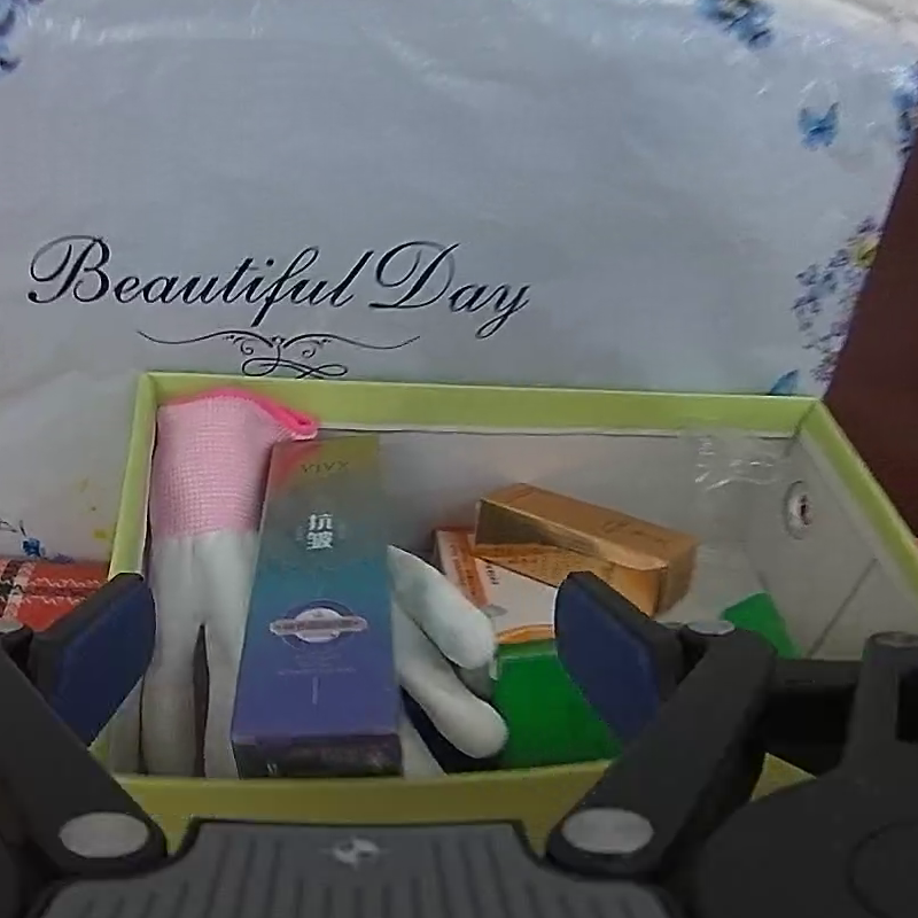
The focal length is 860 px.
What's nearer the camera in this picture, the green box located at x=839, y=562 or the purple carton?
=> The purple carton.
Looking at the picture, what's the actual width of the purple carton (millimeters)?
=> About 39 millimeters.
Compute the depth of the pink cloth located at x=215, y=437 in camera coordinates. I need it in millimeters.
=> About 287 millimeters.
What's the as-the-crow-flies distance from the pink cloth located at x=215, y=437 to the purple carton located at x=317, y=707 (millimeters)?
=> About 117 millimeters.
